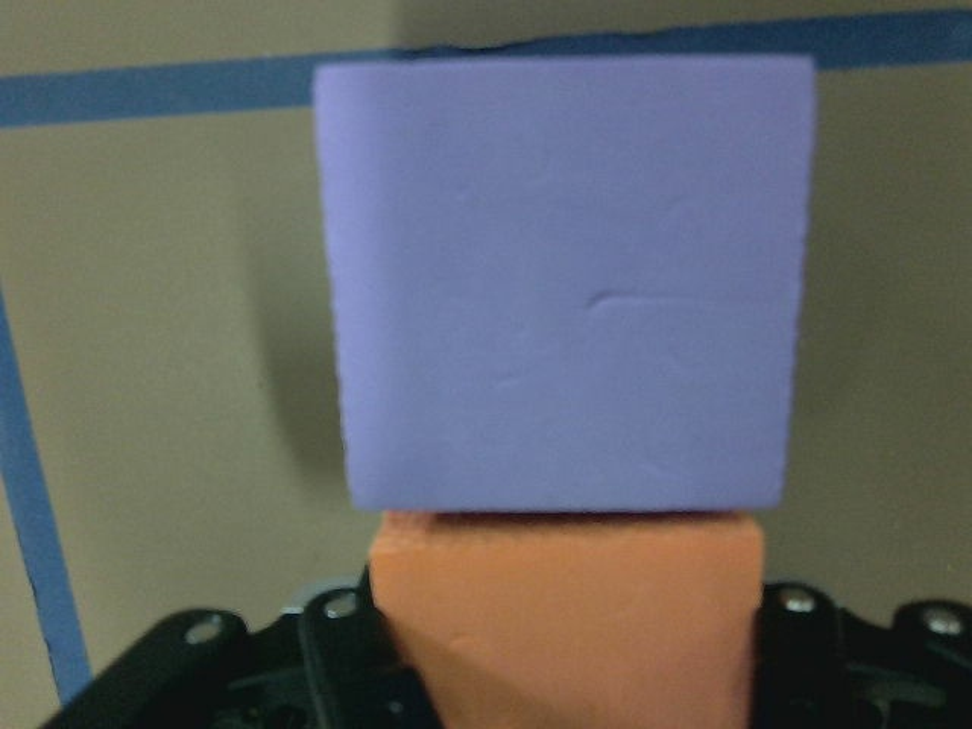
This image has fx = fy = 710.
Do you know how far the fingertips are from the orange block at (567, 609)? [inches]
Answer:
2.2 inches
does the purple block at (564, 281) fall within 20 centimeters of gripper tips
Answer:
yep
